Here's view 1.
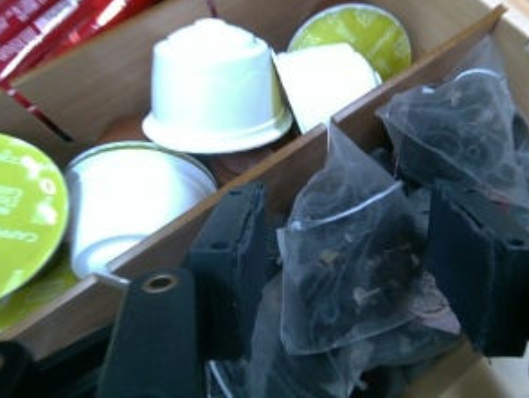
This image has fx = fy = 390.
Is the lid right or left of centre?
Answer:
left
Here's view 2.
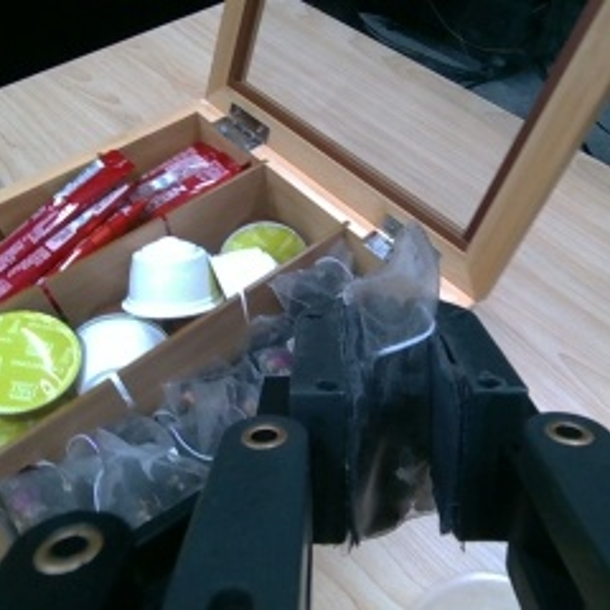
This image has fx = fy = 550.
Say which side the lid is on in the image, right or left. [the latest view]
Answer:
right
